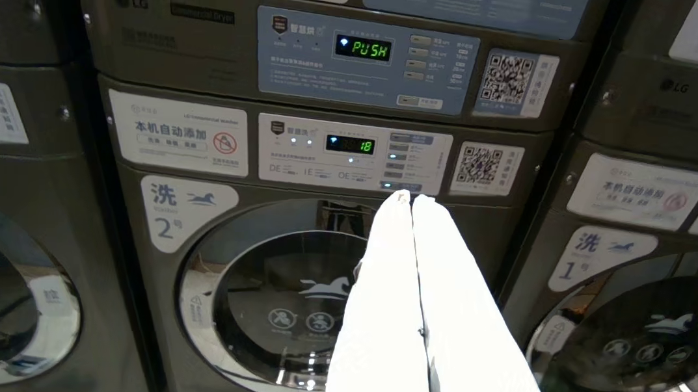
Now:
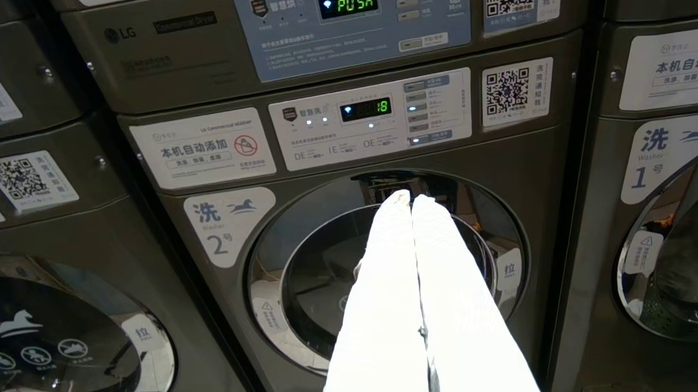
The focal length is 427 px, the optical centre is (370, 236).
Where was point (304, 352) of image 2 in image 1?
[216, 351]
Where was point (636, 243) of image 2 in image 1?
[551, 325]
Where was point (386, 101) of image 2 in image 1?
[370, 142]
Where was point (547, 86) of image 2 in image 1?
[513, 171]
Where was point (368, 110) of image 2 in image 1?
[352, 145]
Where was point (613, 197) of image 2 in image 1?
[541, 281]
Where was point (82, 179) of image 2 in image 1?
[37, 124]
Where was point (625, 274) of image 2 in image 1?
[535, 349]
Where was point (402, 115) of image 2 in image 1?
[381, 159]
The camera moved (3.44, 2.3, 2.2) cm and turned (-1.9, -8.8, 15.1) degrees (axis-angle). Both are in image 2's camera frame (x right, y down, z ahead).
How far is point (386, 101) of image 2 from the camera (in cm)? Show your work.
Same point in image 1: (370, 142)
Lens distortion: small
Without the rotation = (370, 142) rotated by (1.9, 8.8, -15.1) degrees = (409, 121)
Shift in x = 409 - 386 = 23 px
Pixels from centre = 409 - 370 = 39 px
Depth = (focal length * move right - pixels from centre * move ahead) / shift = (427 * 3.44 - 39 * 2.2) / 23 = (1468.88 - 85.8) / 23 = 1383.08 / 23 = 60.1 cm
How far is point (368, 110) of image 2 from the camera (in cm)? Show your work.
Same point in image 1: (352, 145)
Lens distortion: small
Without the rotation = (352, 145) rotated by (1.9, 8.8, -15.1) degrees = (392, 129)
Shift in x = 392 - 368 = 24 px
Pixels from centre = 392 - 370 = 22 px
Depth = (focal length * move right - pixels from centre * move ahead) / shift = (427 * 3.44 - 22 * 2.2) / 24 = (1468.88 - 48.4) / 24 = 1420.48 / 24 = 59.2 cm
